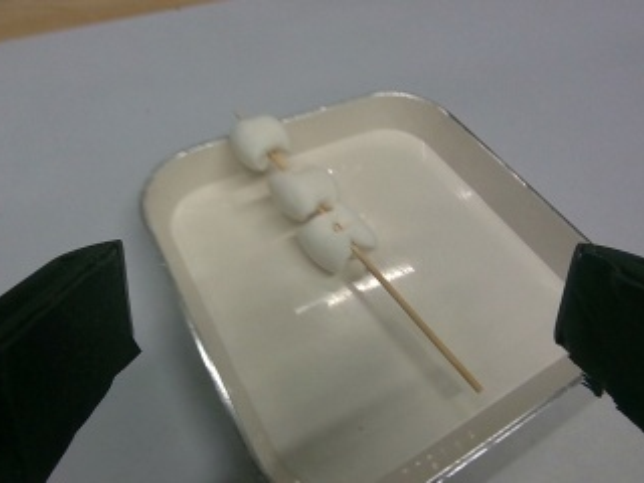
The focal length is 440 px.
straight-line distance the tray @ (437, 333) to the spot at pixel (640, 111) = 210 millimeters
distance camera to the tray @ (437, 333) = 166 millimeters
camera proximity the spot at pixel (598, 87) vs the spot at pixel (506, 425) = The spot at pixel (506, 425)
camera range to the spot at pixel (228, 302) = 163 millimeters
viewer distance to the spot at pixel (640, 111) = 267 millimeters
